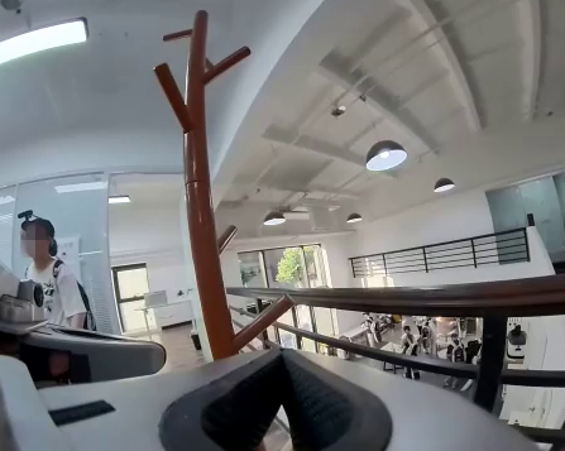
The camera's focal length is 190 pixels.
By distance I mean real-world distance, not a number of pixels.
how far the spot at column 173, row 252 from the spot at column 450, row 233
Approx. 7.75 metres
How distant is the spot at column 138, row 217 from the spot at column 142, row 240?
Approx. 0.58 metres
Which is more close to camera, the spot at column 370, row 187 or the spot at column 138, row 217?
The spot at column 138, row 217
Which is farther out, the spot at column 305, row 317 or the spot at column 173, row 252?
The spot at column 305, row 317
Can you tell me whether the spot at column 142, row 240 or the spot at column 365, row 222 is closer to the camera?
The spot at column 142, row 240
Report the depth value at the spot at column 450, row 233.
Approx. 4.61 metres
